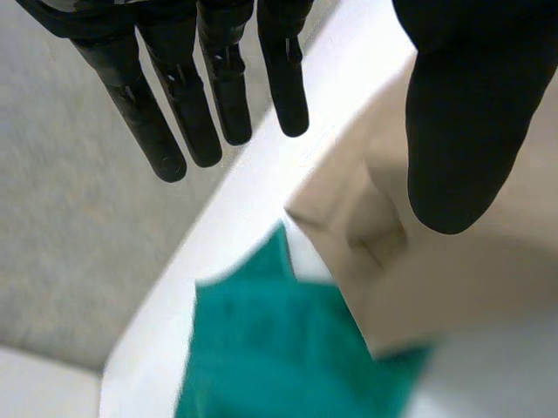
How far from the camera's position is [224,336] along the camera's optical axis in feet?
0.958

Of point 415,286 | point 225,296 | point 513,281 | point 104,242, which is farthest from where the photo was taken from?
point 104,242

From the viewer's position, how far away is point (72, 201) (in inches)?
21.60

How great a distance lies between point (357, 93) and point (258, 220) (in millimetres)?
190

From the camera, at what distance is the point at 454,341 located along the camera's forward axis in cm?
17.3

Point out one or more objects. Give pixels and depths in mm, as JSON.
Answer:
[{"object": "green cloth", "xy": [271, 349], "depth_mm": 247}]

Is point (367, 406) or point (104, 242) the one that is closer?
point (367, 406)

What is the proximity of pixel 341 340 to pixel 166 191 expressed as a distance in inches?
18.84

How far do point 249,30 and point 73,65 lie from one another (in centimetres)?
29.4

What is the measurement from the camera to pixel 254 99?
640 mm

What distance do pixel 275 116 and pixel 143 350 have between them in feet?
1.411

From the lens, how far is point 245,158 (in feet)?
1.977

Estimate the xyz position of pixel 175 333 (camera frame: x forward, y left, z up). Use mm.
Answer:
(438, 134, -156)

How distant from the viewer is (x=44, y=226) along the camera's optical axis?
1.771 feet

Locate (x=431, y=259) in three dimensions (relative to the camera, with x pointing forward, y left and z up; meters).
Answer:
(0.202, -0.090, -0.028)

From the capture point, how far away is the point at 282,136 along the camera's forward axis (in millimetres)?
509

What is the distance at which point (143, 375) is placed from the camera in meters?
0.451

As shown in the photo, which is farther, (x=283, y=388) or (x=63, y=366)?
(x=63, y=366)
